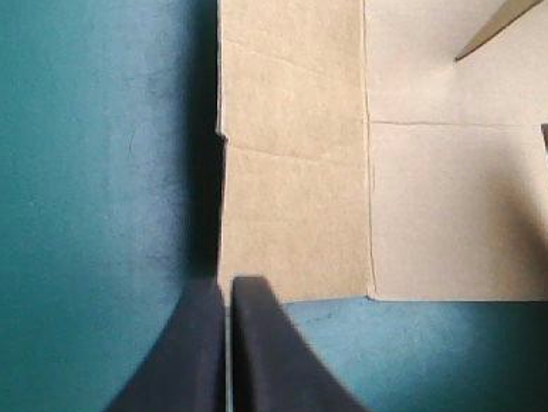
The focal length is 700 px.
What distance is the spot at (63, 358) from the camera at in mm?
285
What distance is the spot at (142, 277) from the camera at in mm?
296
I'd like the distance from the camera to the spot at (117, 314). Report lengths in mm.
292
